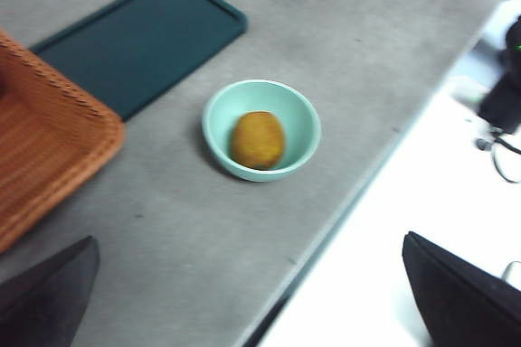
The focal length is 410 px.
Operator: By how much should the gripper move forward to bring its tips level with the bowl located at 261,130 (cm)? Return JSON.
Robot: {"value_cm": 30.4}
